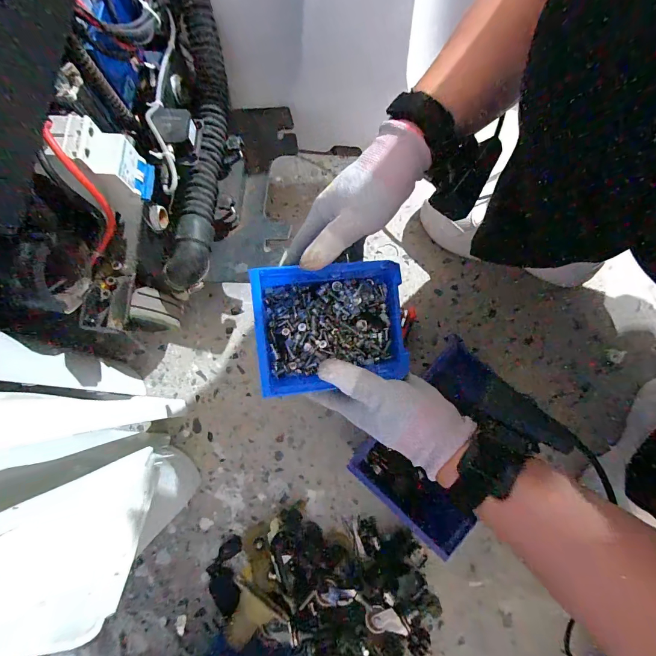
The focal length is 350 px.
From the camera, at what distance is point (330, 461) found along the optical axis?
0.489 meters

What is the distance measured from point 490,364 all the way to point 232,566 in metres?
0.442

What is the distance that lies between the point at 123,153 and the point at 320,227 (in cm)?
16.9

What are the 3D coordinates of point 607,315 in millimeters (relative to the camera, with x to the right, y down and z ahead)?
(422, -20, 535)

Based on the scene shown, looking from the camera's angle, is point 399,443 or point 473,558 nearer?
point 399,443

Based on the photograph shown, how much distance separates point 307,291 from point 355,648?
16.80 inches

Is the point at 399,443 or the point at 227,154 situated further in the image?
the point at 227,154

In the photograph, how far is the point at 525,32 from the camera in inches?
10.86

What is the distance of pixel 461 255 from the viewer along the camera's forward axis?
0.555 meters

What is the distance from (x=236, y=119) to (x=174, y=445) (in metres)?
0.439

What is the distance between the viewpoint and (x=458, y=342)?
1.712 ft

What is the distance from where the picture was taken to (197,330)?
52.5cm

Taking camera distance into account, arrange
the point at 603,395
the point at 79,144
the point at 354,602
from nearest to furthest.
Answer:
the point at 79,144 → the point at 354,602 → the point at 603,395

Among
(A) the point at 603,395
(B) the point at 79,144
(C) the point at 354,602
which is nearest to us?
(B) the point at 79,144

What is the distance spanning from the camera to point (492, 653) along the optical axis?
0.442 m

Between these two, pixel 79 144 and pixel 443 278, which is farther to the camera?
pixel 443 278

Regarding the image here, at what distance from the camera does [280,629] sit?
0.425 m

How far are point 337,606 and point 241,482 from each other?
0.623 ft

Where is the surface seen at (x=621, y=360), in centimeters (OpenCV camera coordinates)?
(43.0, 4.7, 52.0)

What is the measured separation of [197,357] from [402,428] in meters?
0.349

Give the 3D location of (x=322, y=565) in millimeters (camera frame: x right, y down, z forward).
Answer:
(-6, 301, 450)

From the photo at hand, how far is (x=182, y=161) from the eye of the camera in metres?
0.380

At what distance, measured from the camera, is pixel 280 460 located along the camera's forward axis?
487 mm
